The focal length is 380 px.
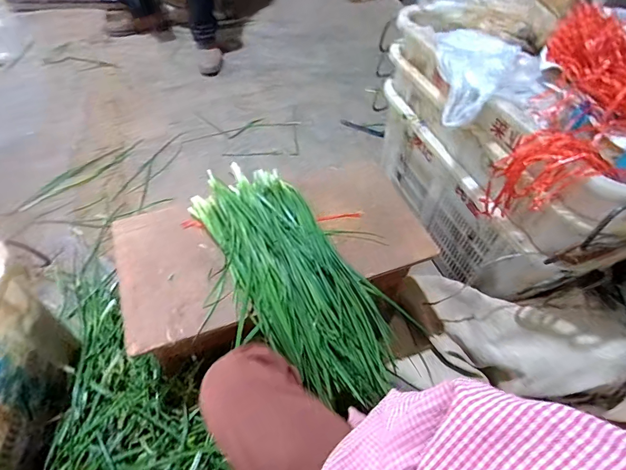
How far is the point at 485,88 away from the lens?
65.5 centimetres

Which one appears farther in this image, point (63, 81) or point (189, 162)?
point (63, 81)

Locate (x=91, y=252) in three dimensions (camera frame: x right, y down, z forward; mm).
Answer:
(-601, 46, 1018)

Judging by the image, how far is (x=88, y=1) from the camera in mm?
1759

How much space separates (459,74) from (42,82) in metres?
1.555

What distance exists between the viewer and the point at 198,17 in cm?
151.1

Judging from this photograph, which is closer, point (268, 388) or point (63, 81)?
point (268, 388)

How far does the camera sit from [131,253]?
710mm

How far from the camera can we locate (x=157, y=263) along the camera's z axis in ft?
2.292

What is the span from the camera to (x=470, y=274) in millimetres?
924

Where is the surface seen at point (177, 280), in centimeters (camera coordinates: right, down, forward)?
(-24.4, 8.1, 67.8)

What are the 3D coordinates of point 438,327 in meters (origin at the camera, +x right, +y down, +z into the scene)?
(0.304, 0.225, 0.907)

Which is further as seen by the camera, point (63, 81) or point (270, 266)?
point (63, 81)

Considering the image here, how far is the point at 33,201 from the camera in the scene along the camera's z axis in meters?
1.088

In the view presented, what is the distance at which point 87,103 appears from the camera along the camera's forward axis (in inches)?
56.42

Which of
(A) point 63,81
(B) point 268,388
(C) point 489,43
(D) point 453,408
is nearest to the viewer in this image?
(D) point 453,408

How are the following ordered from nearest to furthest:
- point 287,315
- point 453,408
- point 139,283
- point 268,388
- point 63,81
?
1. point 453,408
2. point 268,388
3. point 287,315
4. point 139,283
5. point 63,81

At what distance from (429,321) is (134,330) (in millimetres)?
654

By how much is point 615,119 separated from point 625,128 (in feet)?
0.079

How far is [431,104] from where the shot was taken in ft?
2.805

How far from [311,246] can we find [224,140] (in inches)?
32.09

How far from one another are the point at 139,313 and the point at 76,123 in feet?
3.462

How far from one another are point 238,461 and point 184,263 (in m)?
0.378
